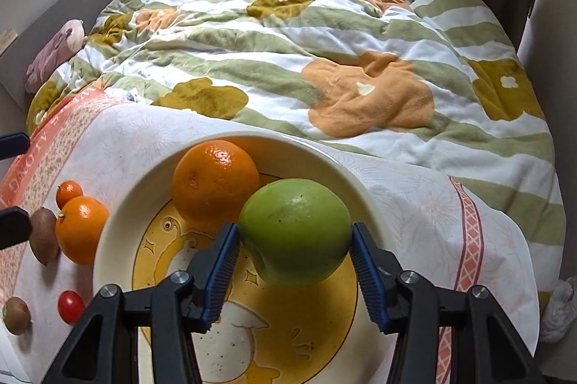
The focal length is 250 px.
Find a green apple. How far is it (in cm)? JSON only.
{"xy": [295, 225], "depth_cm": 10.1}
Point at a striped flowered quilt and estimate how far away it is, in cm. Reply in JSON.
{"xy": [398, 72], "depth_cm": 46.6}
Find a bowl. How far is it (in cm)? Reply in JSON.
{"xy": [282, 351], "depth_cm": 11.9}
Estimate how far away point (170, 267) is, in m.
0.155
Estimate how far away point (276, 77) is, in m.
0.507
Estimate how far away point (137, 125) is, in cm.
25.5
